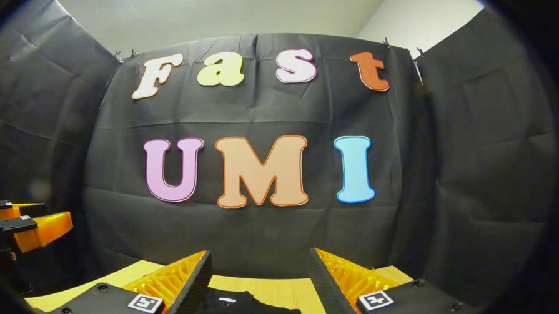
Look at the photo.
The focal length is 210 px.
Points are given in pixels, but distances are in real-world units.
the spot at (370, 86) → the spot at (273, 213) length ... 0.811 m
Euclidean the spot at (116, 127)–the spot at (130, 262) ... 0.776 m
depth reading for the spot at (265, 215) ... 0.730 m
the spot at (265, 158) depth value ... 0.781 m
closer to camera (the spot at (288, 271) vs the spot at (370, 86)) ... the spot at (288, 271)
depth of the spot at (130, 262) ... 0.646 m
